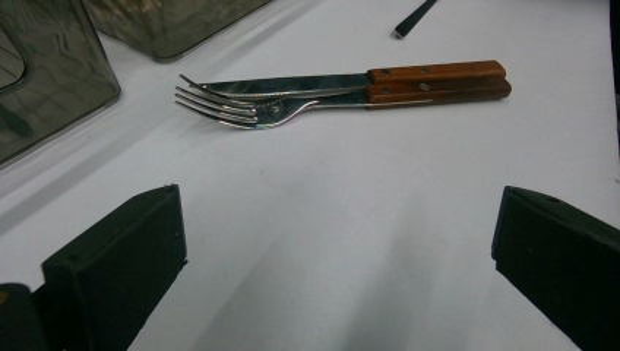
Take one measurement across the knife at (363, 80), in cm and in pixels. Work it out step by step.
Actual span ≈ 18.3 cm
Edges: (216, 93), (503, 69)
Span in pixels = √((503 - 216)² + (93 - 69)²) = 288 px
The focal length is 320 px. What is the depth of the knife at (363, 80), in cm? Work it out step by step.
Depth = focal length · actual span / span in pixels = 320 · 18.3 / 288 = 20.3 cm
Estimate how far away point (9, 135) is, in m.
0.139
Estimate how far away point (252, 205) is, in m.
0.145
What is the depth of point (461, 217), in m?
0.152
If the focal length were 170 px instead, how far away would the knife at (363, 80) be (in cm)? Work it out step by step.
Depth = focal length · actual span / span in pixels = 170 · 18.3 / 288 = 10.8 cm
